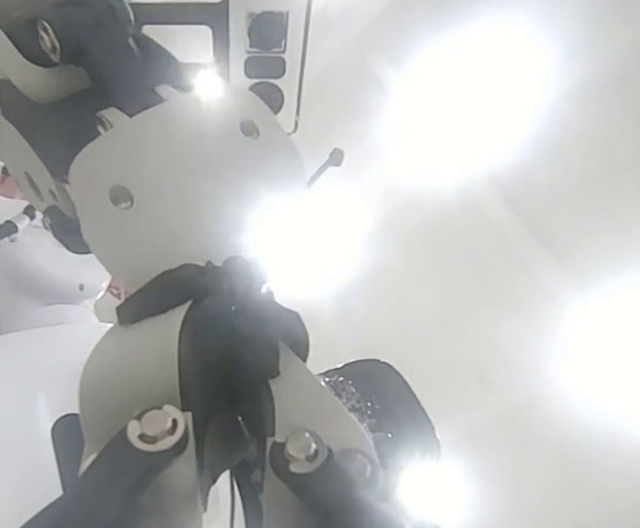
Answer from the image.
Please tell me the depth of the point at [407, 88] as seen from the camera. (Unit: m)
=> Roughly 5.62 m.
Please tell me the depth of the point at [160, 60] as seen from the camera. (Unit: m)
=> Roughly 0.12 m.
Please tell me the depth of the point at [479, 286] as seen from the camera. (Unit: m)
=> Roughly 5.17 m.
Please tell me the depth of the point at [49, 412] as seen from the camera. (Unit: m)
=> Roughly 0.28 m.
